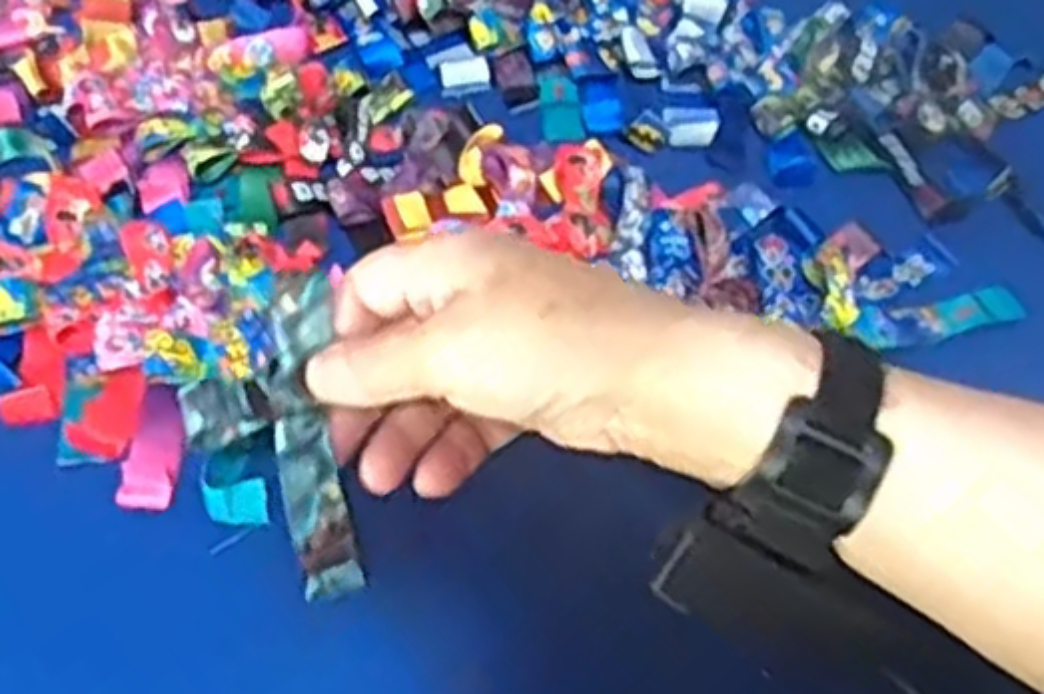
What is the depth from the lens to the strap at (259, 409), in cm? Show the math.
Opposite edges: (286, 281), (322, 599)
True size across the view ≈ 11.2 cm
Size in the image = sqrt((322 - 286)^2 + (599 - 281)^2) = 320 px
Focal length ≈ 1230 px
Depth = focal length * true size / size in the image = 1230 * 11.2 / 320 = 43.0 cm
